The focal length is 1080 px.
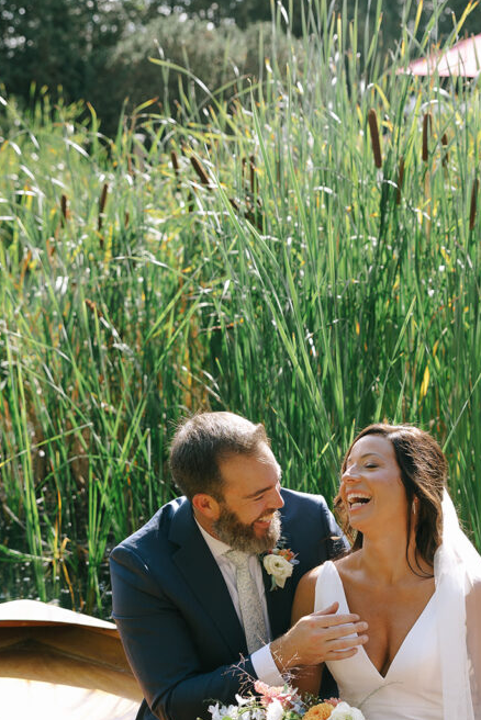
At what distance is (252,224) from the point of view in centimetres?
319

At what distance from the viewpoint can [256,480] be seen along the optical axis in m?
2.21

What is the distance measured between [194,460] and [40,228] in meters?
3.35

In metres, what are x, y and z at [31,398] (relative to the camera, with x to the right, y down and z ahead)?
(-1.00, 0.19, 5.22)

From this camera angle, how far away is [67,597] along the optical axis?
4.55 meters

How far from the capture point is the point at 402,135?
2810 mm

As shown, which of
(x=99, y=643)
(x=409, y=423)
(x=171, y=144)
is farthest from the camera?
(x=171, y=144)

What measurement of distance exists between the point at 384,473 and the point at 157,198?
3.03 metres

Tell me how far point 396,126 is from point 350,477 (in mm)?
1075

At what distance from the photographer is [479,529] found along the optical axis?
2.62 m

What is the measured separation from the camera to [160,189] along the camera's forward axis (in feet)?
15.8

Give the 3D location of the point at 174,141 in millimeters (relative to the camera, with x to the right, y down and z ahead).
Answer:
(-258, -852, 4245)

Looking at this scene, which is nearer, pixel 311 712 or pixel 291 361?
pixel 311 712

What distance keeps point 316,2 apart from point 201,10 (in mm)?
24016

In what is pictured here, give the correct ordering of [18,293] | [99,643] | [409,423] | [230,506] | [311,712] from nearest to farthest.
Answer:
[311,712], [230,506], [409,423], [99,643], [18,293]

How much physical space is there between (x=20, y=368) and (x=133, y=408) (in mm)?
592

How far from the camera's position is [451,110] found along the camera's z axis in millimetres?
2791

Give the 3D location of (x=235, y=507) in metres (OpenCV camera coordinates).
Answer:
(-0.01, 0.30, 2.23)

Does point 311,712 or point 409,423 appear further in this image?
point 409,423

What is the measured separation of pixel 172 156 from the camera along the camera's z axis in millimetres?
3971

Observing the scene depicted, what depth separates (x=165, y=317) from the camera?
3983 mm

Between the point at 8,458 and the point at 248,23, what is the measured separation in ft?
69.6

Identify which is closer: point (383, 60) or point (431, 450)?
point (431, 450)
